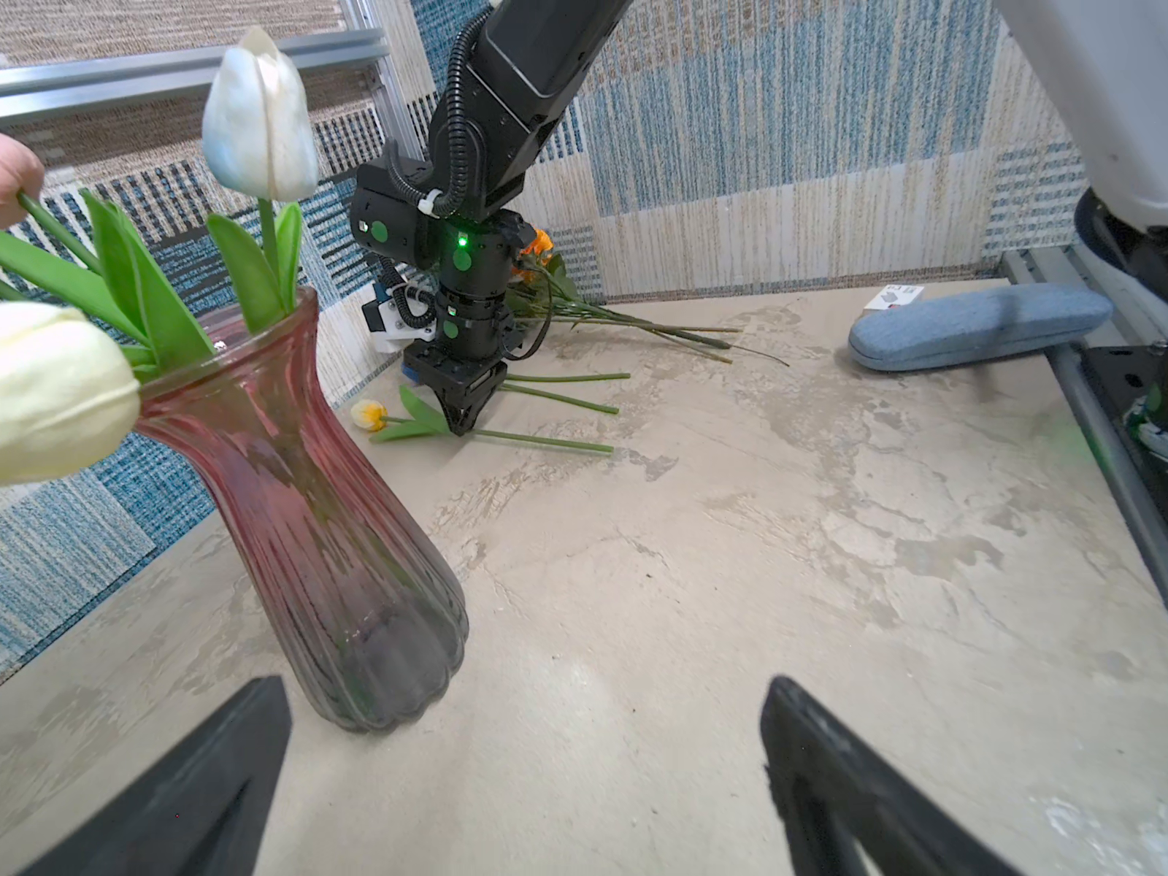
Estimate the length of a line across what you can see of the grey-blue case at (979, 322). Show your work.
Real size ≈ 5.3 cm
Edges: (975, 292), (986, 360)
Size in pixels = sqrt((986 - 975)^2 + (360 - 292)^2) = 69 px
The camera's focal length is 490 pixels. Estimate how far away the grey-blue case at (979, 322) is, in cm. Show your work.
Distance = focal length * real size / size in pixels = 490 * 5.3 / 69 = 37.6 cm
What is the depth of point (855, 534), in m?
0.295
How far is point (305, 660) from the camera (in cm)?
25.1
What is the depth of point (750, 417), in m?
0.412
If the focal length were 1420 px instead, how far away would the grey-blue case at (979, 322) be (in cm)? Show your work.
Distance = focal length * real size / size in pixels = 1420 * 5.3 / 69 = 109.1 cm
